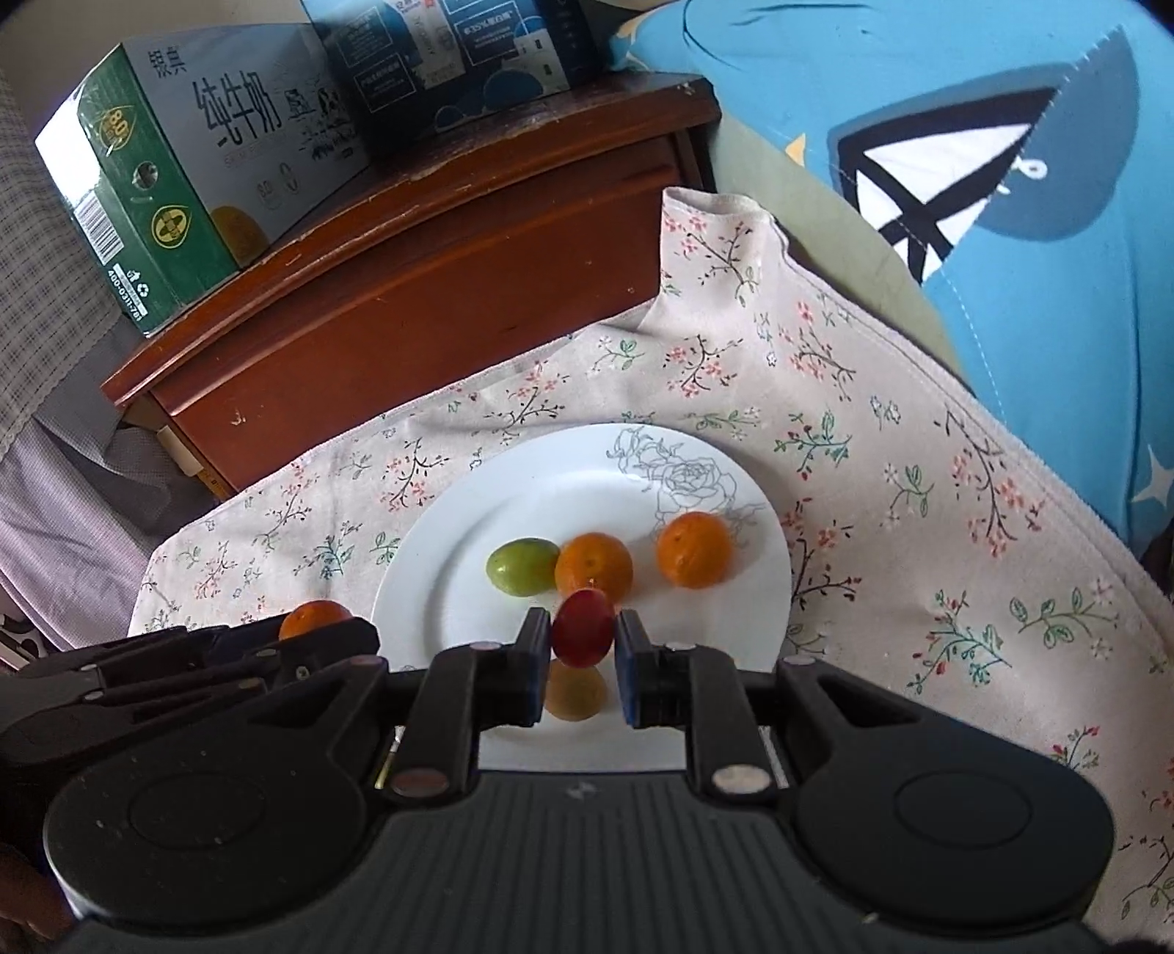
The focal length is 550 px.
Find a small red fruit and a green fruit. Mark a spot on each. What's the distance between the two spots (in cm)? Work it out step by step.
Small red fruit: at (585, 621), depth ≈ 13.6 cm
Green fruit: at (519, 568), depth ≈ 24.7 cm
Gap across the image ≈ 2.9 cm
Depth gap = 24.7 − 13.6 = 11.1 cm
Straight-line distance = √(gap across the image² + depth gap²) = √(2.9² + 11.1²) = 11.5 cm
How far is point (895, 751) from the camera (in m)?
0.056
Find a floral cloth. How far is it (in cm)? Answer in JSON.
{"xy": [952, 574], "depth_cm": 17.5}
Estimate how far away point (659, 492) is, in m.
0.276
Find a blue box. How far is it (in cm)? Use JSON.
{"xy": [417, 67], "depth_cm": 39.6}
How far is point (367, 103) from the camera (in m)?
0.434
